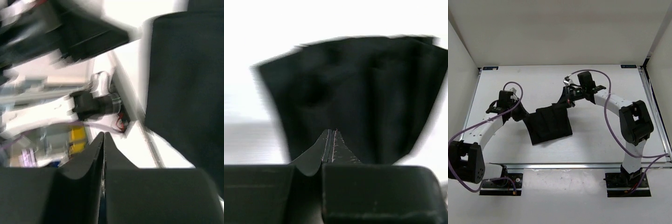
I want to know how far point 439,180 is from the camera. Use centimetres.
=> 54.8cm
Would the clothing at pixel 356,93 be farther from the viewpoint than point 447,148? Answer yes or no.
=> no
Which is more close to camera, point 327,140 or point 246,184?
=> point 246,184
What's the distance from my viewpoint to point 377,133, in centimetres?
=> 30.0cm
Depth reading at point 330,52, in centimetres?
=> 21.8cm
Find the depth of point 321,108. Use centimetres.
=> 22.7cm
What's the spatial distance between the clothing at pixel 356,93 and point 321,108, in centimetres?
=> 5.5cm
